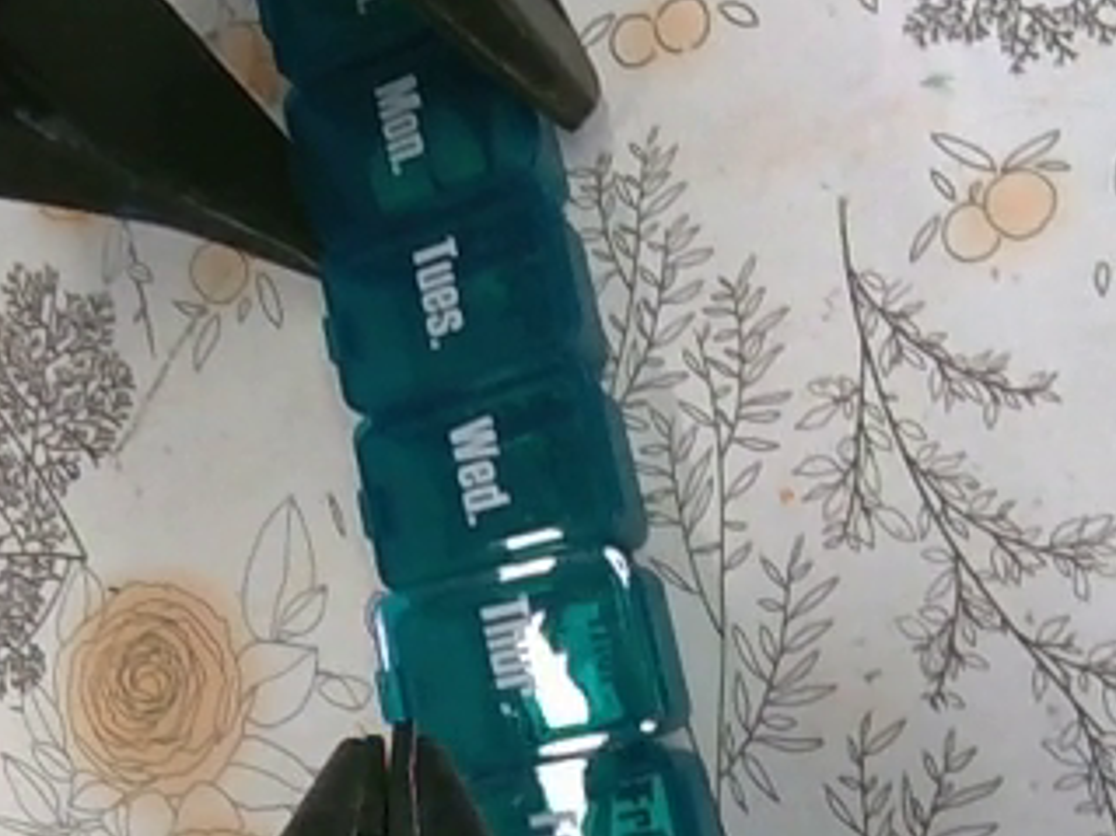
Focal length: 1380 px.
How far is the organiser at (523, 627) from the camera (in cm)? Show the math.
Actual size ≈ 4.1 cm
Edge pixels: (362, 495), (624, 434)
Apparent size = sqrt((624 - 362)^2 + (495 - 434)^2) = 269 px
Depth = focal length * actual size / apparent size = 1380 * 4.1 / 269 = 21.0 cm
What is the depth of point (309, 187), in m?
0.219
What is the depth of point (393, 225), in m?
0.212
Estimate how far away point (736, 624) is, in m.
0.211
